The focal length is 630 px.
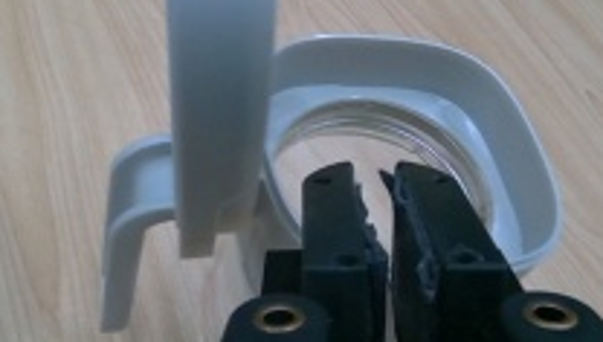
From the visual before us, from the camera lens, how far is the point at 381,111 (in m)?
0.18

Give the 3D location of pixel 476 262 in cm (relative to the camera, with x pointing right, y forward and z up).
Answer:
(2.2, 8.0, -1.2)

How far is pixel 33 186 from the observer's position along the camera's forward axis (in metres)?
0.24

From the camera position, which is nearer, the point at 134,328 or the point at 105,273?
the point at 105,273

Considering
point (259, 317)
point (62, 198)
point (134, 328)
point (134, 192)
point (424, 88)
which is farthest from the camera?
point (62, 198)

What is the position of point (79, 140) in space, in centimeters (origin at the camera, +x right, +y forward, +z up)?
(-9.1, 26.2, 1.3)

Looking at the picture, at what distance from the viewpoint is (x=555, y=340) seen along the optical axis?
6.6 centimetres

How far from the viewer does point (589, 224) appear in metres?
0.29

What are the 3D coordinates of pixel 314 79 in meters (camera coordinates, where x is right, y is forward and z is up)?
(0.004, 0.174, 0.025)

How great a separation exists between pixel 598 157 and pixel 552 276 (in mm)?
87

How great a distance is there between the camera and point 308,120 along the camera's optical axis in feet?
0.56

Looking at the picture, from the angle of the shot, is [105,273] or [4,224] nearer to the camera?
[105,273]

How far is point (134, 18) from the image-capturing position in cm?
31.2

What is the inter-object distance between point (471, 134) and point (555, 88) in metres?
0.20

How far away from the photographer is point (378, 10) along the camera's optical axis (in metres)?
0.36

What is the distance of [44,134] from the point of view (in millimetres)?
260

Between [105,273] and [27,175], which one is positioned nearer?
[105,273]

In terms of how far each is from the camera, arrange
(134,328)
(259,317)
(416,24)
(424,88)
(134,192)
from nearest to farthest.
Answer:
1. (259,317)
2. (134,192)
3. (424,88)
4. (134,328)
5. (416,24)

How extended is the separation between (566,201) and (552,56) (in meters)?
0.11

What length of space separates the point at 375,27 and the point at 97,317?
21.4 centimetres

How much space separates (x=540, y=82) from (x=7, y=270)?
282mm

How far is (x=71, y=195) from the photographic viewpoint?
246 millimetres
